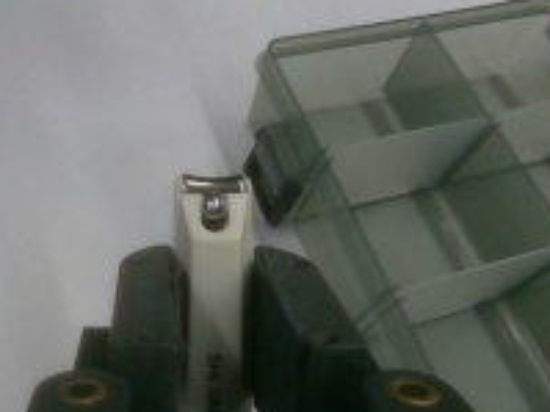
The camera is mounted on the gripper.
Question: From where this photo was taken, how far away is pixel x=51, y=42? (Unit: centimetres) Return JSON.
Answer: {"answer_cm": 24.3}

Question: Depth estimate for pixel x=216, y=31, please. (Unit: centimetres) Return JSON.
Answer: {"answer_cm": 26.9}

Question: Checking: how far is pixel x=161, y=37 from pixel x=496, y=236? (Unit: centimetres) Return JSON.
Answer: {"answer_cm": 15.3}

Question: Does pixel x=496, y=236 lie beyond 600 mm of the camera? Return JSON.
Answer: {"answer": false}

